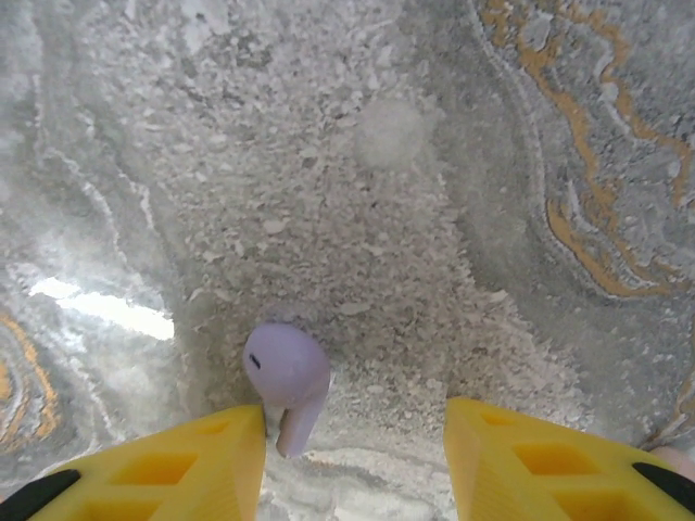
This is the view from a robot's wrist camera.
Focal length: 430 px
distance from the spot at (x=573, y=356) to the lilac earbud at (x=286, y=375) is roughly 63mm
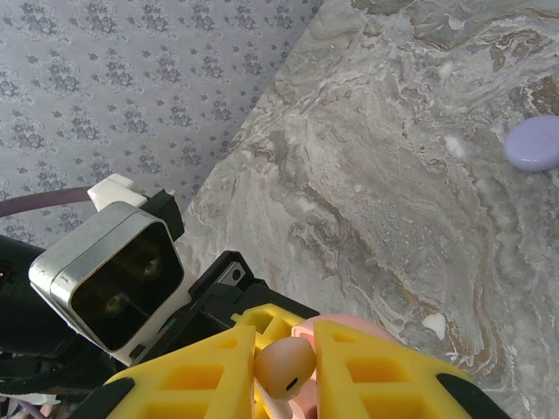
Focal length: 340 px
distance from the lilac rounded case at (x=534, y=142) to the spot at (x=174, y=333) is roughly 307mm
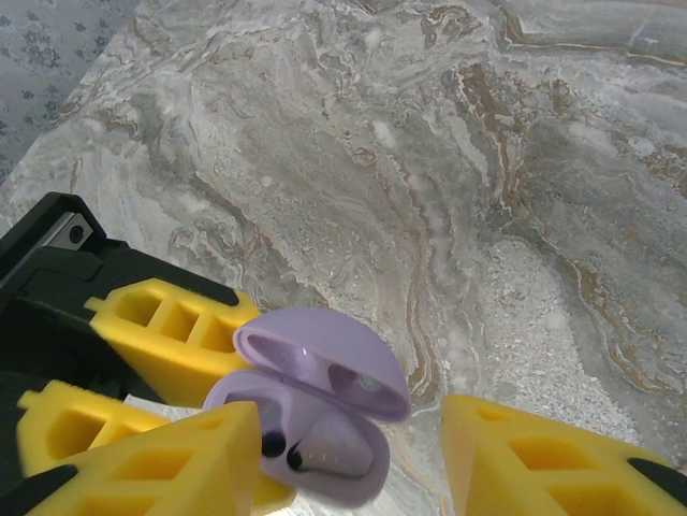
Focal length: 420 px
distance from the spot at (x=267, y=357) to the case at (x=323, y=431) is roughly 24mm
